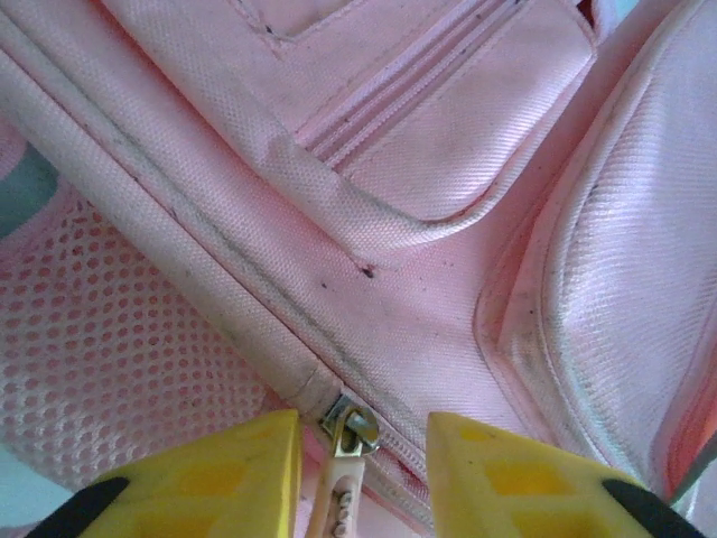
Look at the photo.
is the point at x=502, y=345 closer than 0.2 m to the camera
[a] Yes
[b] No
a
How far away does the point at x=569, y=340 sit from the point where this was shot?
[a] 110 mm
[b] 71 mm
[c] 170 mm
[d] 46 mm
a
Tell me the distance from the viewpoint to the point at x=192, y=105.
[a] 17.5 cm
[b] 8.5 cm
b
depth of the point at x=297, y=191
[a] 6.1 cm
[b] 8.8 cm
b
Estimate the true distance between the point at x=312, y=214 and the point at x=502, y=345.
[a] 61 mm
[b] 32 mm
a
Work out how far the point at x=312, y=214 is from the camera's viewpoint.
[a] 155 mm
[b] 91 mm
b
